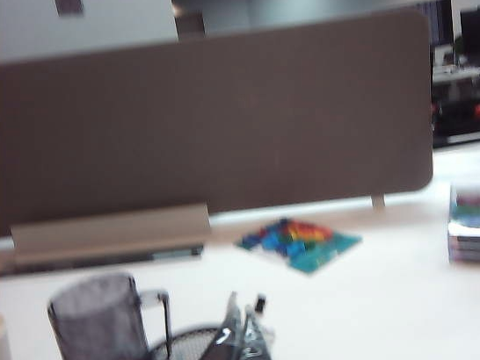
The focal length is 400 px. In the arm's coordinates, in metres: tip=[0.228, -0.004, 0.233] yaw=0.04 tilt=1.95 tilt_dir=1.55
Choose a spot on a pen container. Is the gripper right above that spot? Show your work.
Pen container: pixel (181, 349)
Spot straight below the gripper: below the picture
Error right in the picture ≈ -0.119 m
Error up in the picture ≈ 0.280 m
Picture right, in the arm's axes = (cos(yaw), sin(yaw)) = (cos(0.04), sin(0.04)) = (0.999, 0.040)
Picture up, in the arm's axes = (-sin(yaw), cos(yaw)) = (-0.040, 0.999)
Move = error right × picture right + error up × picture up = -0.119 × (0.999, 0.040) + 0.280 × (-0.040, 0.999) = (-0.130, 0.275) m
Target = tip + move = (0.228, -0.004) + (-0.130, 0.275) = (0.098, 0.271) m
Length of the move = √((-0.130)² + 0.275²) = 0.304 m
Lined up (within 0.02 m)? 0.304 ≥ 0.02, so no
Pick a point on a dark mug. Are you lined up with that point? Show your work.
Dark mug: pixel (102, 322)
Spot straight below the gripper: below the picture
Error right in the picture ≈ -0.165 m
Error up in the picture ≈ 0.231 m
Picture right, in the arm's axes = (cos(yaw), sin(yaw)) = (cos(0.04), sin(0.04)) = (0.999, 0.040)
Picture up, in the arm's axes = (-sin(yaw), cos(yaw)) = (-0.040, 0.999)
Move = error right × picture right + error up × picture up = -0.165 × (0.999, 0.040) + 0.231 × (-0.040, 0.999) = (-0.174, 0.224) m
Target = tip + move = (0.228, -0.004) + (-0.174, 0.224) = (0.054, 0.220) m
Length of the move = √((-0.174)² + 0.224²) = 0.284 m
Lined up (within 0.02 m)? 0.284 ≥ 0.02, so no
